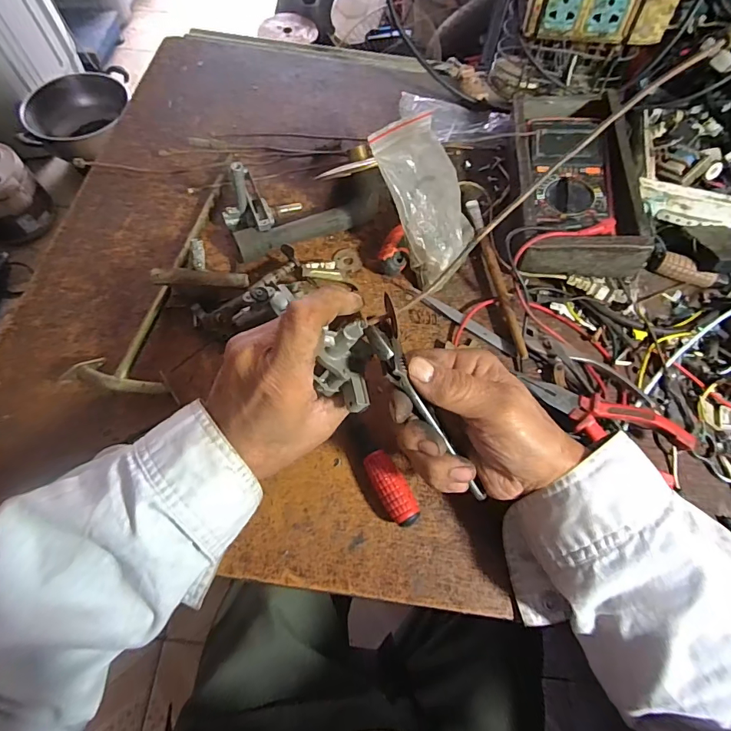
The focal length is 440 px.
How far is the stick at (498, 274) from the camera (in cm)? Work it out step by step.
Endpoints: (469, 200), (523, 365)
Physical span ≈ 16.6 cm
Apparent span = √((523 - 469)² + (365 - 200)²) = 174 px
Depth = focal length · physical span / apparent span = 440 · 16.6 / 174 = 42.0 cm
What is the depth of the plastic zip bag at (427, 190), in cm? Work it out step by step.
Endpoints: (398, 120), (448, 268)
Physical span ≈ 14.3 cm
Apparent span = √((448 - 398)² + (268 - 120)²) = 156 px
Depth = focal length · physical span / apparent span = 440 · 14.3 / 156 = 40.3 cm
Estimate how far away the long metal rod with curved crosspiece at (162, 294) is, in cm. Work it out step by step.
Endpoints: (225, 172), (67, 377)
Physical span ≈ 23.6 cm
Apparent span = √((225 - 67)² + (377 - 172)²) = 259 px
Depth = focal length · physical span / apparent span = 440 · 23.6 / 259 = 40.1 cm
